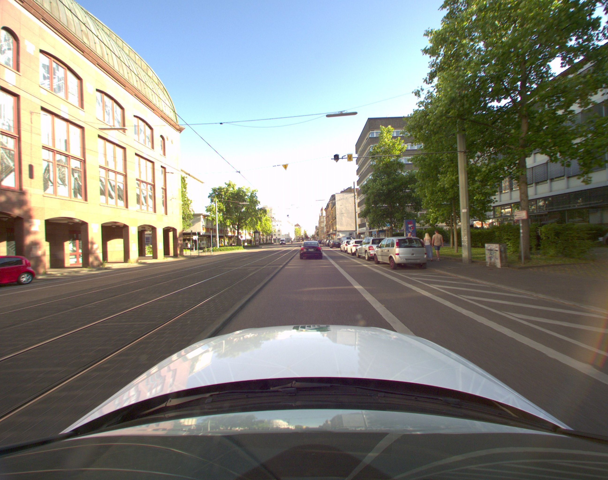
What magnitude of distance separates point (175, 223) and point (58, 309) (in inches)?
946

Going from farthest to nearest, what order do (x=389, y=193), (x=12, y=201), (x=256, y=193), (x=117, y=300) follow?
(x=256, y=193) > (x=389, y=193) > (x=12, y=201) > (x=117, y=300)

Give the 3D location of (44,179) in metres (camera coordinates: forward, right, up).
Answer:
(14.21, -16.50, 3.63)

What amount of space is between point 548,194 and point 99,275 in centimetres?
3865

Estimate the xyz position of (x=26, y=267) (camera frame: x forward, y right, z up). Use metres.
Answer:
(11.20, -13.89, -1.38)

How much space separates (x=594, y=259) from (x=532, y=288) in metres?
7.03

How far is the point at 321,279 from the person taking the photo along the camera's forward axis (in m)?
8.86

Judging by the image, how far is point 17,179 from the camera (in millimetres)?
13029

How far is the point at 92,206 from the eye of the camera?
1720 cm

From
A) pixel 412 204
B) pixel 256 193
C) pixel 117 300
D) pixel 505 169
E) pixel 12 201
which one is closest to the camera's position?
pixel 117 300

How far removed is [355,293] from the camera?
6.50 metres

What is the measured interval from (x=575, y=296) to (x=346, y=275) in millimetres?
6432

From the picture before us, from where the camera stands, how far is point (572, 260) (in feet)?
31.6

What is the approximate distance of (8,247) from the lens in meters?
14.6

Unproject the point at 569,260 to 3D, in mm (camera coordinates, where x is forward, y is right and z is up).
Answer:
(9536, 10971, -920)

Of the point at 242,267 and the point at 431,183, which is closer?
the point at 242,267

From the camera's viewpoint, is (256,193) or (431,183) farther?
(256,193)

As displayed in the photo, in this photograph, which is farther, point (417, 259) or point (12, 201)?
point (12, 201)

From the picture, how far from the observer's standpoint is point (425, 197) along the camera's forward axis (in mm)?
16100

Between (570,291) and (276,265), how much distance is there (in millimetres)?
11452

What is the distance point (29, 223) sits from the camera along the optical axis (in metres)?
13.3

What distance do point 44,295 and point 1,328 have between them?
5366 millimetres

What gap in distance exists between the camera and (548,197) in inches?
911
